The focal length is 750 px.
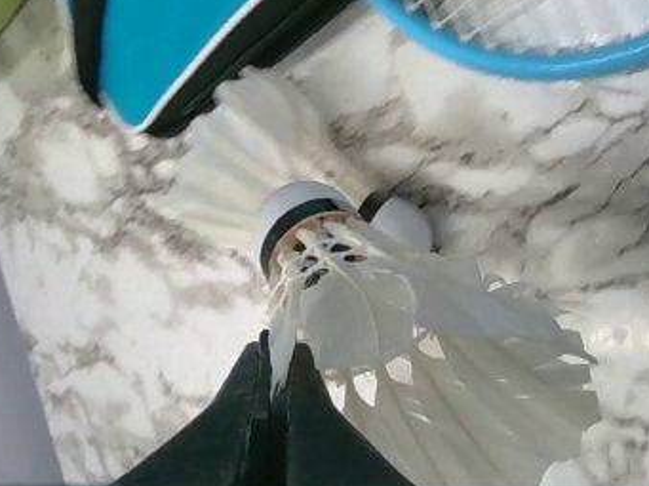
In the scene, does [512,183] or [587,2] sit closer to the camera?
[587,2]

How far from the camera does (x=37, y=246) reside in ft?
1.765

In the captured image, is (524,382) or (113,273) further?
(113,273)

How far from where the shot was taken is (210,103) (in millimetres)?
306

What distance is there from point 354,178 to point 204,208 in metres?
0.051

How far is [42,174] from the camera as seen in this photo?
496mm

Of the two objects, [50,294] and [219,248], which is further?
[50,294]

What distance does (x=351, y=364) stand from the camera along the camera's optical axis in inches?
5.63

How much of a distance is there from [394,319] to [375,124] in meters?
0.124

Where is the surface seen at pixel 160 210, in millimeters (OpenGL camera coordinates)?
(-85, 17, -387)

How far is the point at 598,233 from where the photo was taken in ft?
0.675

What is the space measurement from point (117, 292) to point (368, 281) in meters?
0.334

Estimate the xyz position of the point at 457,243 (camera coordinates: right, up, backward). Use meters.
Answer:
(0.043, 0.000, -0.244)

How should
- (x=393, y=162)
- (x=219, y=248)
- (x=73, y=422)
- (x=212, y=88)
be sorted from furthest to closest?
(x=73, y=422) → (x=219, y=248) → (x=212, y=88) → (x=393, y=162)

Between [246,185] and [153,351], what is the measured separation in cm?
22.7

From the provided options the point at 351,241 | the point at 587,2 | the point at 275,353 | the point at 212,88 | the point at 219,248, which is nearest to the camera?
the point at 275,353

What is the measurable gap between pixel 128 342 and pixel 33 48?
18.9 centimetres

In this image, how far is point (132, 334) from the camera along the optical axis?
0.453 meters

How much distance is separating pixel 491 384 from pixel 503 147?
0.090 m

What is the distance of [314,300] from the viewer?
14.7 cm

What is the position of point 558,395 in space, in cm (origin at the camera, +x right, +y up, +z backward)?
(5.1, -3.3, -16.2)

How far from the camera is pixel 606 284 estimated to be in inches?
8.17

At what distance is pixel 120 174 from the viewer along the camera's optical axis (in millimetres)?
410
